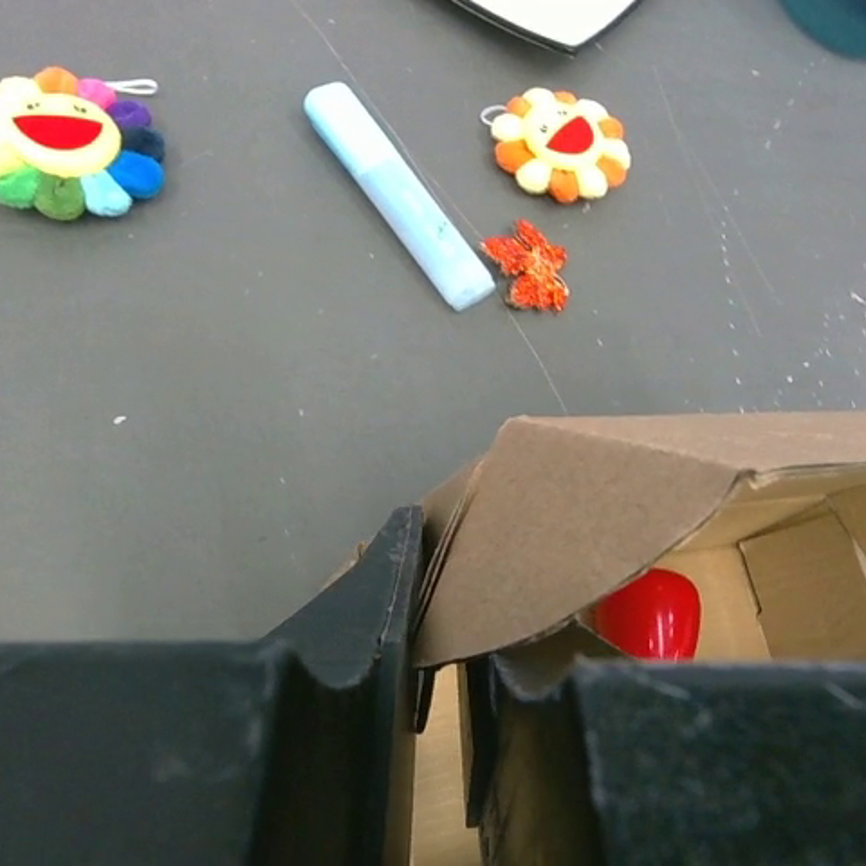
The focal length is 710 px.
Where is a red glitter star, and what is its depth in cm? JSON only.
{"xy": [525, 257], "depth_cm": 31.2}
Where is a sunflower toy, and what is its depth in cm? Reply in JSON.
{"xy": [53, 143], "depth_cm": 25.7}
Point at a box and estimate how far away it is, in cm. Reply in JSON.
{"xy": [565, 477], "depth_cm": 9.0}
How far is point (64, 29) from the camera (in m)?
0.304
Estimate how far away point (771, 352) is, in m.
0.343
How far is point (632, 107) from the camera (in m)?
0.387
